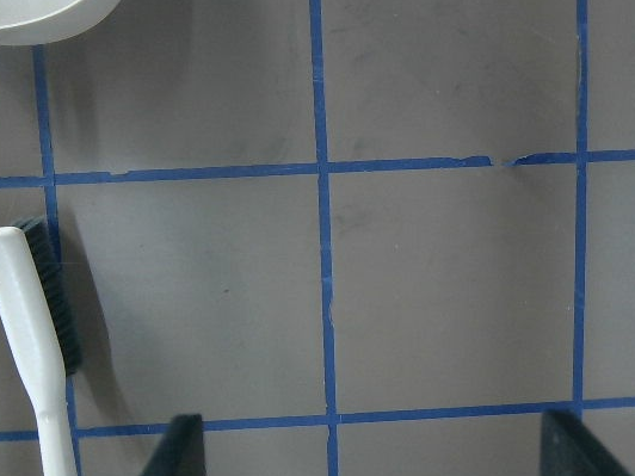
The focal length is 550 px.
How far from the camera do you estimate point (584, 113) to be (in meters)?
0.49

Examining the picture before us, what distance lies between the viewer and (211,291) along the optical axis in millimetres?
514

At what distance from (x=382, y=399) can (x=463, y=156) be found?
241 millimetres

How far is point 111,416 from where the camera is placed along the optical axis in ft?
1.74

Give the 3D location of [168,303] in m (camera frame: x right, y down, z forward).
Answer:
(-0.137, 0.060, 0.516)

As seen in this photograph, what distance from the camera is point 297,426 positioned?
533mm

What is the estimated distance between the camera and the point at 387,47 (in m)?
0.48

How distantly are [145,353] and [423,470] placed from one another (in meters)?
0.29

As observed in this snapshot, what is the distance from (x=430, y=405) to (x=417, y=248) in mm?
153

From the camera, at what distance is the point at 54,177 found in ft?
1.63

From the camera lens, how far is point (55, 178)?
1.632ft

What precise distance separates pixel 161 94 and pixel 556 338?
0.43 meters

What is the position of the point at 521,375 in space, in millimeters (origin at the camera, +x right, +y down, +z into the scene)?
(195, 131, 527)

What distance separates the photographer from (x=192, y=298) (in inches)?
20.28

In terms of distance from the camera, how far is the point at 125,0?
475 mm

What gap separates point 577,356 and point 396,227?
0.706ft

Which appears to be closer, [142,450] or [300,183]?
[300,183]

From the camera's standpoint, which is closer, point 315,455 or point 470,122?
point 470,122

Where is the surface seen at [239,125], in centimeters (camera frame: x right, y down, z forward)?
(-7.0, -10.0, 49.1)

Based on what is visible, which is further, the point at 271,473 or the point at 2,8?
the point at 271,473

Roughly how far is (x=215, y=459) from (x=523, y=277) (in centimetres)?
34.0
